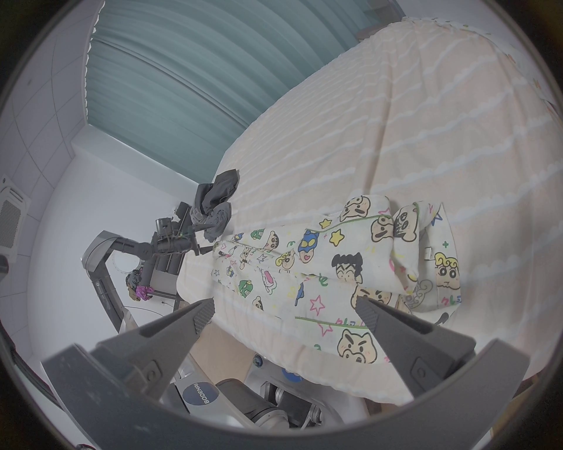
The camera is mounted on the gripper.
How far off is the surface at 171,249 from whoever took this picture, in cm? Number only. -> 42
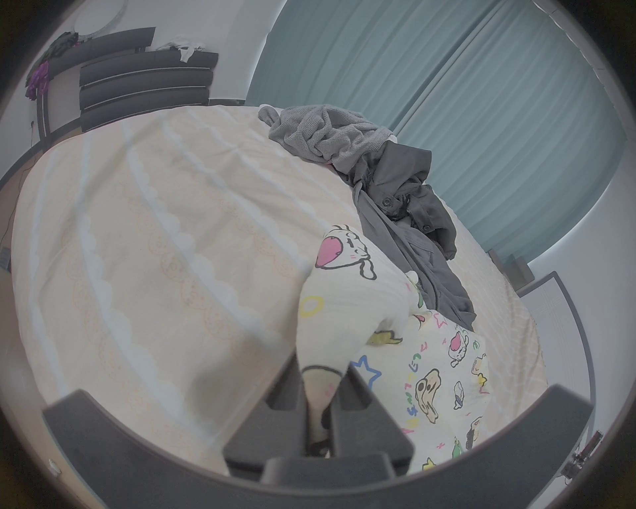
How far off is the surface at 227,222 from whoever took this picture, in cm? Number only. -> 16
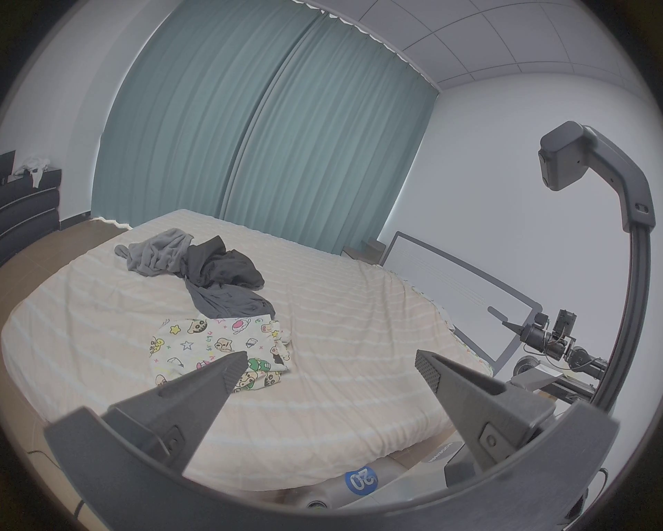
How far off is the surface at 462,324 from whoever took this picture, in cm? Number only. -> 103
